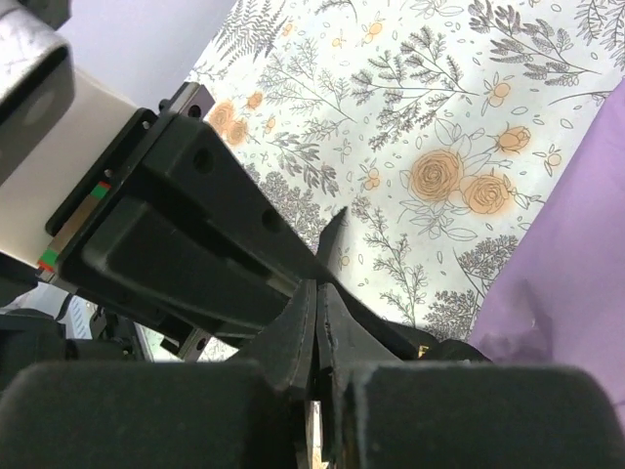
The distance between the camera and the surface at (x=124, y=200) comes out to 0.121 m.
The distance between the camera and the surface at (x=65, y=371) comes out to 0.034 m.
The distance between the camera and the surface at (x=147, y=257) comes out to 0.122 m.
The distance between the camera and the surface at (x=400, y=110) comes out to 0.333 m.
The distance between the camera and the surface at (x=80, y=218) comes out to 0.124 m.
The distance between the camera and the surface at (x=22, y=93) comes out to 0.086 m.
